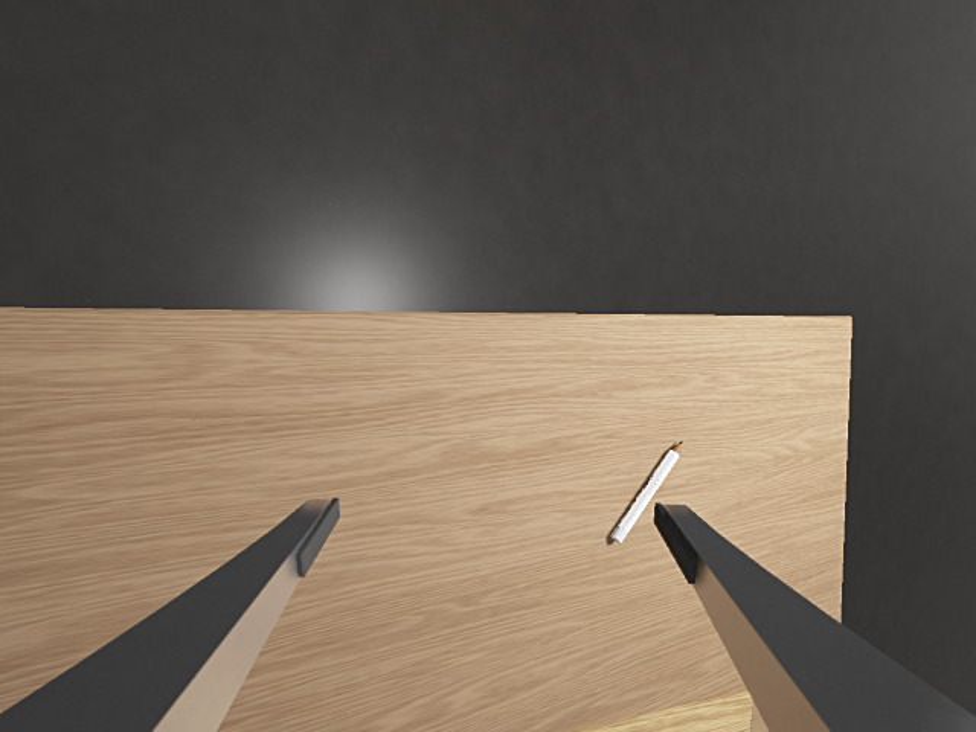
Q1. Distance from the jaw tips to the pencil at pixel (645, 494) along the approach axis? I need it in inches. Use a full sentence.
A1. Counting only the direction the gripper points, the pencil at pixel (645, 494) is ahead of the jaw tips by 11.6 in.

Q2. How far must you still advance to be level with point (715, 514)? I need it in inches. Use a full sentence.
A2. In the pointing direction, the distance still to close between the jaws and point (715, 514) is 13.5 in.

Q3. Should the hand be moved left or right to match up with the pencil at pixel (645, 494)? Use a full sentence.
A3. Relative to the gripper, the pencil at pixel (645, 494) is on the right.

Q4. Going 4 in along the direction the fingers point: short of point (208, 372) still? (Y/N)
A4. Y

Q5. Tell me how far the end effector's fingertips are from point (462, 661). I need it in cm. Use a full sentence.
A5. The Euclidean distance from the gripper fingertips to point (462, 661) is 30.6 cm.

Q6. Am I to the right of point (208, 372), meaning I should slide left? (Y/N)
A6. Y

